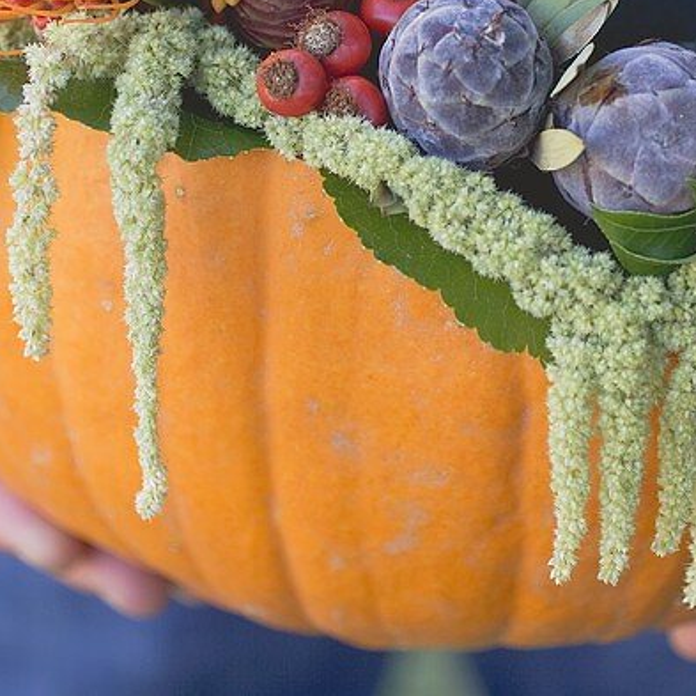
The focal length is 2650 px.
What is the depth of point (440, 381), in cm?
65.1
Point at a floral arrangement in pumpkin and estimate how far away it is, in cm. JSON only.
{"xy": [471, 52], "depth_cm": 59.8}
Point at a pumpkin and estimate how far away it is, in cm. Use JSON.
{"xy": [277, 406], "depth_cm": 66.7}
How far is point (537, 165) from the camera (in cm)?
62.4
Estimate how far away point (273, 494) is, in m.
0.684
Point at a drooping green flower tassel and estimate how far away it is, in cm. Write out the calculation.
Location: (144, 224)
Endpoints: (144, 516), (147, 16)
Size in the image = √((147 - 144)² + (516 - 16)²) = 500 px
Real size ≈ 11.4 cm
Depth = focal length · real size / size in the image = 2650 · 11.4 / 500 = 60.4 cm
